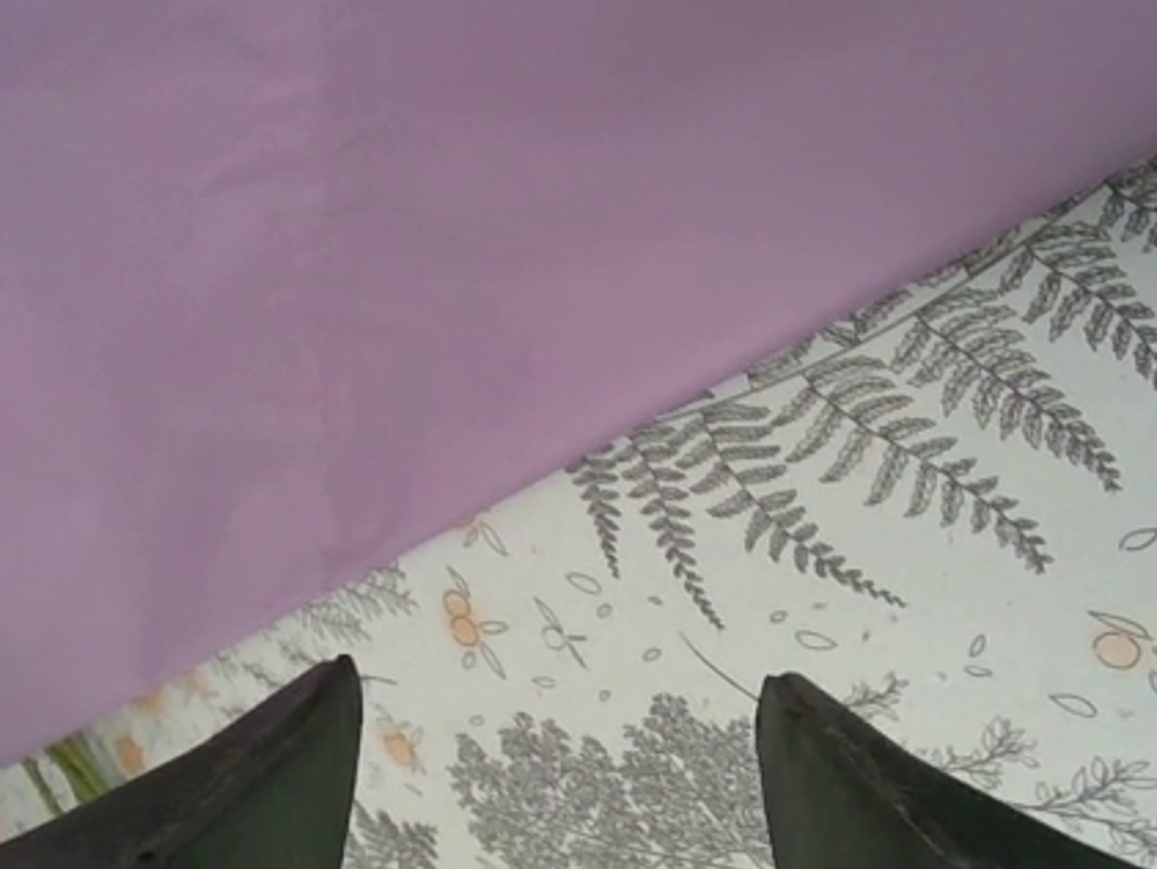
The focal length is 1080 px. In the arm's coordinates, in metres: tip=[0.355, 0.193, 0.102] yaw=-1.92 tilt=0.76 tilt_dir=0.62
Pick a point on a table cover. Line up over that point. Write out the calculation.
Table cover: at (1086, 510)
Going straight down, the gripper lands at: (840, 494)
Gap right in the picture ≈ 0.044 m
Gap up in the picture ≈ 0.008 m
Picture right, in the arm's axes = (cos(yaw), sin(yaw)) = (cos(-1.92), sin(-1.92)) = (-0.342, -0.940)
Picture up, in the arm's axes = (-sin(yaw), cos(yaw)) = (0.940, -0.342)
Move = gap right × picture right + gap up × picture up = 0.044 × (-0.342, -0.940) + 0.008 × (0.940, -0.342) = (-0.008, -0.044) m
Target = tip + move = (0.355, 0.193) + (-0.008, -0.044) = (0.347, 0.149) m
Length of the move = √((-0.008)² + (-0.044)²) = 0.045 m
Lined up before the move (within 0.02 m)? 0.045 ≥ 0.02, so no
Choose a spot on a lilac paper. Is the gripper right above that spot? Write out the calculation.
Lilac paper: at (152, 262)
Going straight down, the gripper lands at: (840, 494)
Gap right in the picture ≈ -0.203 m
Gap up in the picture ≈ 0.021 m
Picture right, in the arm's axes = (cos(yaw), sin(yaw)) = (cos(-1.92), sin(-1.92)) = (-0.342, -0.940)
Picture up, in the arm's axes = (-sin(yaw), cos(yaw)) = (0.940, -0.342)
Move = gap right × picture right + gap up × picture up = -0.203 × (-0.342, -0.940) + 0.021 × (0.940, -0.342) = (0.089, 0.184) m
Target = tip + move = (0.355, 0.193) + (0.089, 0.184) = (0.444, 0.377) m
Length of the move = √(0.089² + 0.184²) = 0.204 m
Lined up (within 0.02 m)? 0.204 ≥ 0.02, so no
